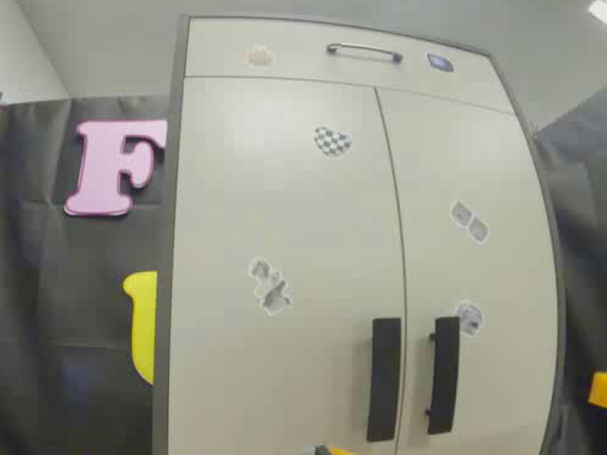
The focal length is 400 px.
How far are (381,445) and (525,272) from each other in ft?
1.068

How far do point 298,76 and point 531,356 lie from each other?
542 millimetres

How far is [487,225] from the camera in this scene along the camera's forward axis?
1.641 ft

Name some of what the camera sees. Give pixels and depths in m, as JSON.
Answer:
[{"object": "pale grey double-door shoe cabinet", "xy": [278, 394], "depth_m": 0.381}, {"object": "grey bar handle", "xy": [362, 52], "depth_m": 0.549}]

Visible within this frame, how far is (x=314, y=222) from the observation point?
441mm

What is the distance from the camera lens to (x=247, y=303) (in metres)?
0.399

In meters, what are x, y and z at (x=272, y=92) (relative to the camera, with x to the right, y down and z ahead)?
(-0.031, -0.201, 0.488)

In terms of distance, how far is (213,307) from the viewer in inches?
15.37

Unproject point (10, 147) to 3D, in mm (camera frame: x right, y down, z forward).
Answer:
(-825, -294, 886)

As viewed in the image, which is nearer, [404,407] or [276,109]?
[404,407]

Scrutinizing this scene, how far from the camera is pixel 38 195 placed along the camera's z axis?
870mm

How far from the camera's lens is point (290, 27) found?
1.787 ft

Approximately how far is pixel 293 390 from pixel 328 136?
33.9cm

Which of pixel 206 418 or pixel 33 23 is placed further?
pixel 33 23

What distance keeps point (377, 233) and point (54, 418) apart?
902 mm

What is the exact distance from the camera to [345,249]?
44.0 cm

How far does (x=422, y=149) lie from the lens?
508 millimetres

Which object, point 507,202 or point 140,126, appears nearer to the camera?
point 507,202
